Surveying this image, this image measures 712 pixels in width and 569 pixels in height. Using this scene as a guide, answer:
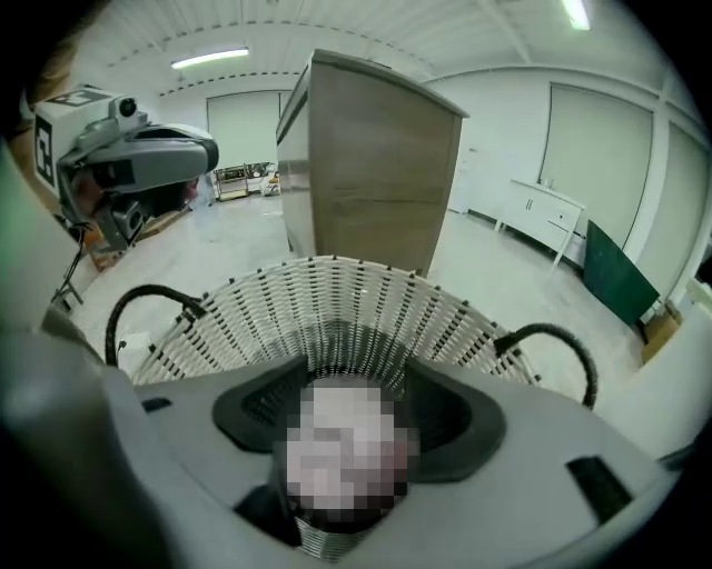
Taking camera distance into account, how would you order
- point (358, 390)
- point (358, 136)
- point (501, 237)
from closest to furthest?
point (358, 136)
point (358, 390)
point (501, 237)

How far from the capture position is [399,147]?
34.2 cm

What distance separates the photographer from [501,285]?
0.932m

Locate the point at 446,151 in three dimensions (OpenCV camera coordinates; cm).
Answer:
(28.0, -39.3, 40.2)

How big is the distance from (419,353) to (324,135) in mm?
447

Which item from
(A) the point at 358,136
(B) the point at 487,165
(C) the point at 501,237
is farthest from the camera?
(B) the point at 487,165

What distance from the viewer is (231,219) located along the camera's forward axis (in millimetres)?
1928

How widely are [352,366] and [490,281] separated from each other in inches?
42.94

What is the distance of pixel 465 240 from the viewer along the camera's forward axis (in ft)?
4.997

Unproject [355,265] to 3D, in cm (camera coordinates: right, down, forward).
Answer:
(0.1, -2.5, 27.6)

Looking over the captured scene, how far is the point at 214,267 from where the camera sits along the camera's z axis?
987 millimetres

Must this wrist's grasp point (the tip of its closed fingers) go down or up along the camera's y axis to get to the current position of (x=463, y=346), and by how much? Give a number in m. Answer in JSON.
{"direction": "down", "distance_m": 0.038}

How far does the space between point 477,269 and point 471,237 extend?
781 millimetres

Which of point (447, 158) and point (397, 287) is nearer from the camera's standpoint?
point (397, 287)

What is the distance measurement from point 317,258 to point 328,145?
235 millimetres

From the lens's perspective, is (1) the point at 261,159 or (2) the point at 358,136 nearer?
(2) the point at 358,136

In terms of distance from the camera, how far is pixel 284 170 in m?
0.627

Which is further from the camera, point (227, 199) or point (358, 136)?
point (227, 199)

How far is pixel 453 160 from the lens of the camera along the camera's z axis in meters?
0.430

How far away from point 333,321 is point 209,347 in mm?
221

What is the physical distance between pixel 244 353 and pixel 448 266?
3.980ft

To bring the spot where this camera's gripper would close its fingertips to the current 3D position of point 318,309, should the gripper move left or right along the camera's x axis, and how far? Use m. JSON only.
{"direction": "left", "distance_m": 0.062}

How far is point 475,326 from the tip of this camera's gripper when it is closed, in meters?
0.176

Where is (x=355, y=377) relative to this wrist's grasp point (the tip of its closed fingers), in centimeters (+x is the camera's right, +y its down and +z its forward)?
(0.8, 20.2, 29.7)

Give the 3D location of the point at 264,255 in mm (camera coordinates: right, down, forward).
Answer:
(-652, -179, 1117)

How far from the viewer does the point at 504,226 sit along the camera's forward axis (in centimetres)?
204.5

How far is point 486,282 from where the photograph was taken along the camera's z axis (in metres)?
0.946
